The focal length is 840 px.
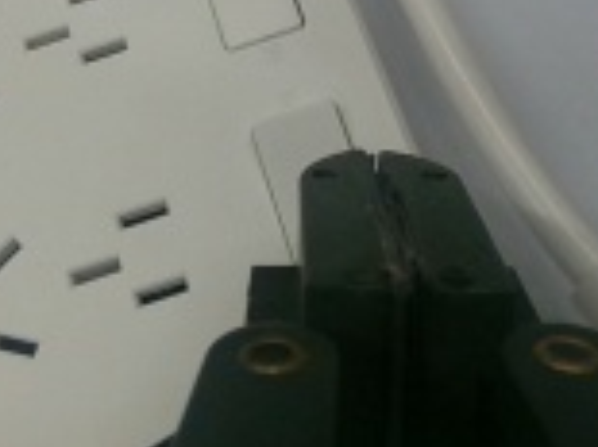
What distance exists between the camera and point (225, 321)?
120mm

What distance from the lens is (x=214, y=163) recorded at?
0.129 meters

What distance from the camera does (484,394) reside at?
0.075 meters

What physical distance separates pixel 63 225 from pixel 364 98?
0.050 m

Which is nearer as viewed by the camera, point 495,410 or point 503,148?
point 495,410

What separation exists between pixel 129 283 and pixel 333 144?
37 millimetres

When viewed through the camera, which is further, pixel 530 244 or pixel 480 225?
pixel 530 244

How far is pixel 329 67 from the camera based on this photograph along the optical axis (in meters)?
0.133

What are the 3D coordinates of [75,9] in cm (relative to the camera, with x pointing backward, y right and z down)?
(-14.4, -3.9, -3.7)

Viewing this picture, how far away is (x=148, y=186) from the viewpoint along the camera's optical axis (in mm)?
130

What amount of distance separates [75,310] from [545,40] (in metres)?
0.098

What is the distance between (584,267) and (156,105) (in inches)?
2.77

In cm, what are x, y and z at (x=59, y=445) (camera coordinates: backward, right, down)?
(-11.8, -3.3, 3.1)

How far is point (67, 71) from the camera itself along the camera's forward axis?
0.457 feet

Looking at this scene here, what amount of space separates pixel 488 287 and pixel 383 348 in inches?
0.44

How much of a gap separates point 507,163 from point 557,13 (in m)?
0.039

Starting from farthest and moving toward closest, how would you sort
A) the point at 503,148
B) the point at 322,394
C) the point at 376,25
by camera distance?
the point at 376,25, the point at 503,148, the point at 322,394

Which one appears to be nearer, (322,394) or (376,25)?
(322,394)

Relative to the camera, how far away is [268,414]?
0.214ft

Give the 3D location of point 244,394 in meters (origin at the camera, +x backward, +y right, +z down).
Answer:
(-0.067, -0.004, 0.013)

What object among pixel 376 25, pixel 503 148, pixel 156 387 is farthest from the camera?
pixel 376 25

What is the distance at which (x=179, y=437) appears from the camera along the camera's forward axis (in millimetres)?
63

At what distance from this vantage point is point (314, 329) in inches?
3.05
